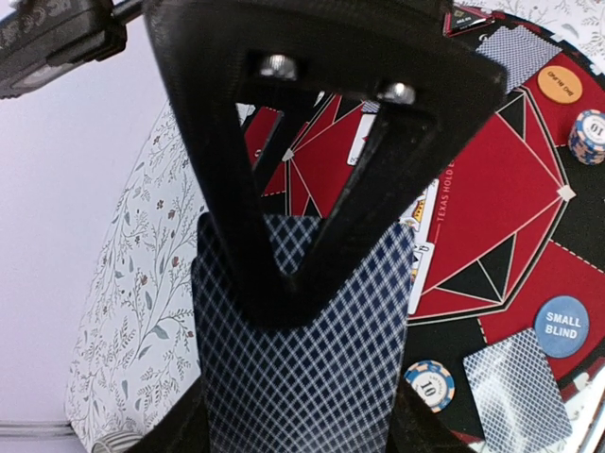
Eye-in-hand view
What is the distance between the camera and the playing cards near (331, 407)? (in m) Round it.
Roughly 0.07 m.
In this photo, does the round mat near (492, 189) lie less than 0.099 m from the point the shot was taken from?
Nope.
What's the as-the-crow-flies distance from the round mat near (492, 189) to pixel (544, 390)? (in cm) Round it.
It's about 17 cm.
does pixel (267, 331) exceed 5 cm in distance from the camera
Yep.
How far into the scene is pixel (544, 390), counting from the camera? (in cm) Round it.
I'd estimate 17 cm.
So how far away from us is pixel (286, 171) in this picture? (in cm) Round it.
Around 36 cm.
